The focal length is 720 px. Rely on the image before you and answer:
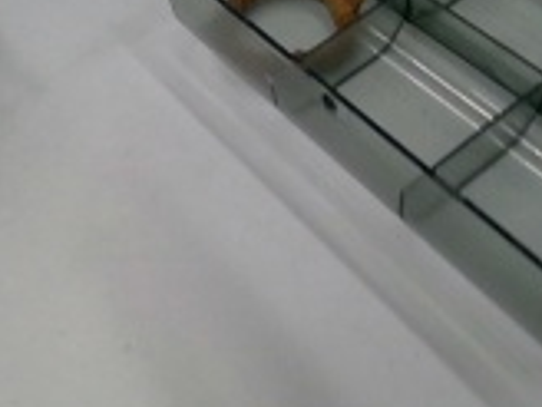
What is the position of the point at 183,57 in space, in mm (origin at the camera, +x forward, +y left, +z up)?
(280, 35, 57)

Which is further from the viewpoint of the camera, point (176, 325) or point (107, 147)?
point (107, 147)

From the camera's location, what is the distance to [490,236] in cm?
18.1

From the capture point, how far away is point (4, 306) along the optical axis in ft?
0.756

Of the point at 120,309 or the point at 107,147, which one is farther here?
the point at 107,147

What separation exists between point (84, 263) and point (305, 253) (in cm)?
7.3

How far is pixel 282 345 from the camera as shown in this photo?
21.4 centimetres

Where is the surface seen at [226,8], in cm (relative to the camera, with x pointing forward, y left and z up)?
(22.6, 1.4, 6.1)

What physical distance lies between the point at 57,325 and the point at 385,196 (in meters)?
0.111

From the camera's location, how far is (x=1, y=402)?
0.213 metres

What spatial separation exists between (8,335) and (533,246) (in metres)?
0.166

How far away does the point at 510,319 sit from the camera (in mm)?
212

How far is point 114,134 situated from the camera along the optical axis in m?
0.263

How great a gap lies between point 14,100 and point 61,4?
0.173 feet

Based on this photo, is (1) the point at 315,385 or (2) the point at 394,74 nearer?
(1) the point at 315,385

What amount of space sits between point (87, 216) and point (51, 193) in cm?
1.8

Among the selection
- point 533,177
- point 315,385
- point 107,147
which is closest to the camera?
point 315,385

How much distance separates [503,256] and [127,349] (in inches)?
4.43

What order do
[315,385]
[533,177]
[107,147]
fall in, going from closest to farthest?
[315,385]
[533,177]
[107,147]

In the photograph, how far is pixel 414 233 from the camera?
0.751ft

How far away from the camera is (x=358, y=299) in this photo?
8.63 inches

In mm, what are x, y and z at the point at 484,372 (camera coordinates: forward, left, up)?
(204, -59, -47)

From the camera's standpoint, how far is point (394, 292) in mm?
219
